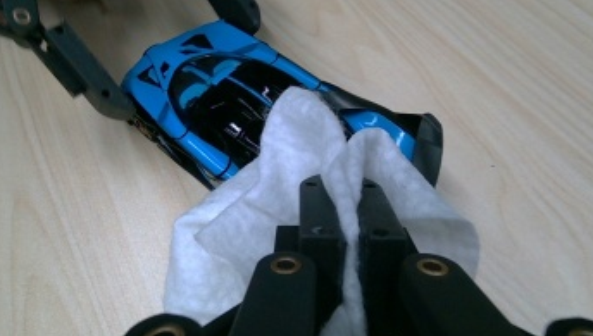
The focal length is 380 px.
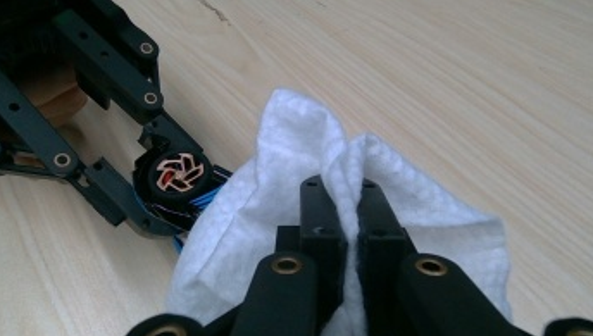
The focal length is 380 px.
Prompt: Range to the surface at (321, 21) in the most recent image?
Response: 31.4 cm

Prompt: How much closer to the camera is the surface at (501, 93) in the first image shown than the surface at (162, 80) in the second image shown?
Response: 8.4 cm

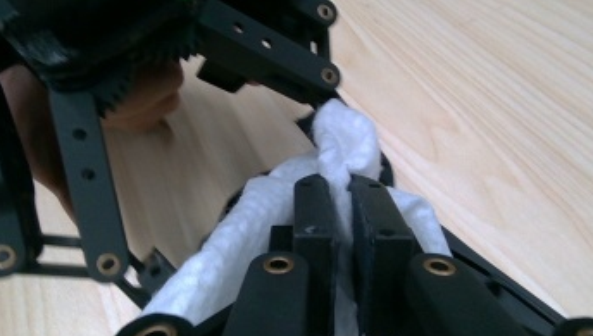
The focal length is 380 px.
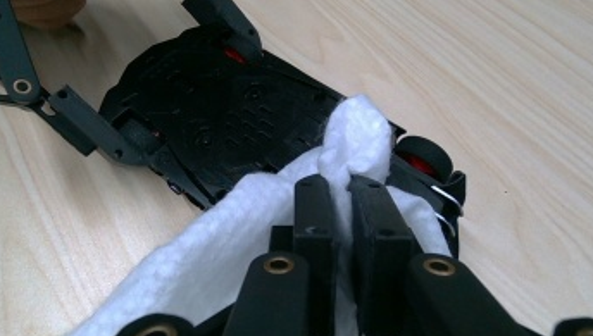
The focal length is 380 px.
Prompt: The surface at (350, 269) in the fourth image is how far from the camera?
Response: 8.4 cm

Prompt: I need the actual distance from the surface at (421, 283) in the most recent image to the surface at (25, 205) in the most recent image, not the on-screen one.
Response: 16.4 cm

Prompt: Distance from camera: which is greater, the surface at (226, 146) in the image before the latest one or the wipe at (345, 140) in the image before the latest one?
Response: the surface at (226, 146) in the image before the latest one

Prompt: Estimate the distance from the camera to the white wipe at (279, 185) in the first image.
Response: 9.5 cm

